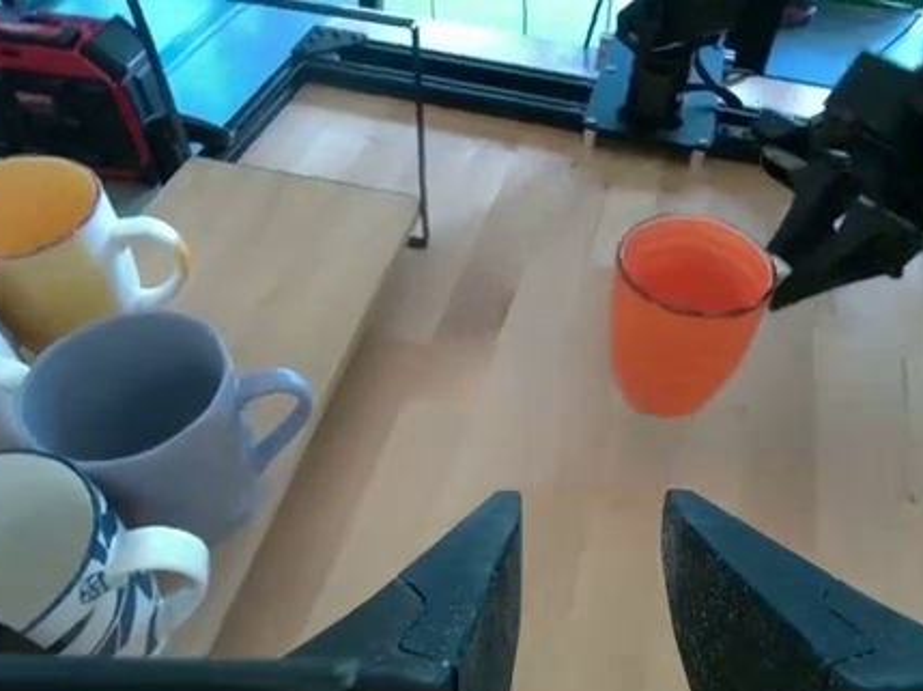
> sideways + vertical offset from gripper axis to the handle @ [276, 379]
left: 129 millimetres, then down: 51 millimetres
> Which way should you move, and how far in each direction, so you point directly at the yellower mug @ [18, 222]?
left: 289 millimetres, then up: 15 millimetres
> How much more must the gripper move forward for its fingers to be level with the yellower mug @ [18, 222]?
about 289 millimetres
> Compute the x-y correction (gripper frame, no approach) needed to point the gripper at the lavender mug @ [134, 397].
left: 202 millimetres, then down: 61 millimetres
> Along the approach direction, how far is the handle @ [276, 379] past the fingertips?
about 216 millimetres
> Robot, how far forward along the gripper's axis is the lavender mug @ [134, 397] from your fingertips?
about 221 millimetres
